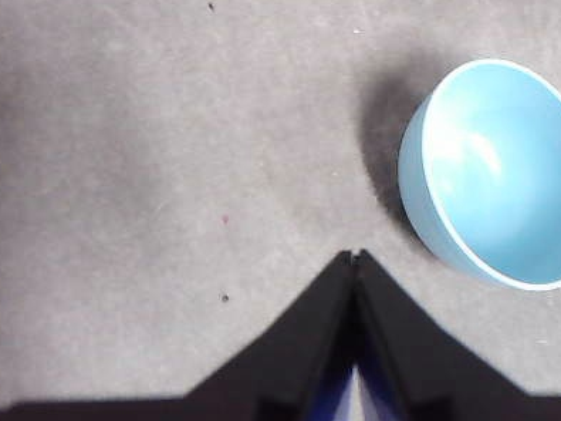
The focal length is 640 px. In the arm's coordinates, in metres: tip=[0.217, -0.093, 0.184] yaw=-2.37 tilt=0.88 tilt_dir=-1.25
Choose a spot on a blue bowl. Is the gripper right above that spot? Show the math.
Blue bowl: at (502, 184)
Spot straight below the gripper: (156, 365)
Gap right in the picture ~ 0.187 m
Gap up in the picture ~ 0.105 m
Picture right, in the arm's axes = (cos(yaw), sin(yaw)) = (cos(-2.37), sin(-2.37)) = (-0.717, -0.697)
Picture up, in the arm's axes = (-sin(yaw), cos(yaw)) = (0.697, -0.717)
Move = gap right * picture right + gap up * picture up = 0.187 * (-0.717, -0.697) + 0.105 * (0.697, -0.717) = (-0.061, -0.206) m
Goal = tip + move = (0.217, -0.093) + (-0.061, -0.206) = (0.156, -0.299) m
Length of the move = sqrt((-0.061)**2 + (-0.206)**2) = 0.215 m
Lined up (within 0.02 m)? 0.215 >= 0.02, so no
